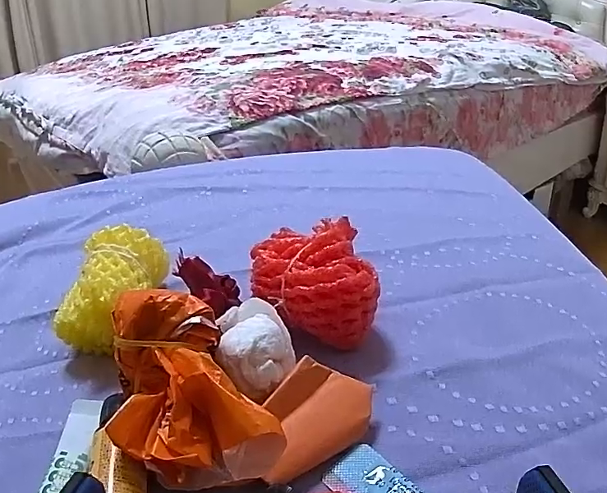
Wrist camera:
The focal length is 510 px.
> Which one's nearer, the orange plastic bag @ (184,403) or the spot at pixel (232,34)?
the orange plastic bag @ (184,403)
> Which one's nearer, the spot at pixel (575,251) or the spot at pixel (313,283)?
the spot at pixel (313,283)
> Which one's nearer, the spot at pixel (407,417) or the spot at pixel (383,323)?
the spot at pixel (407,417)
> Which one's nearer, the spot at pixel (74,20) or the spot at pixel (564,342)?
the spot at pixel (564,342)
> how far is the spot at pixel (232,34) from the orange plastic bag @ (184,403) in real life
Round it.
1.66m
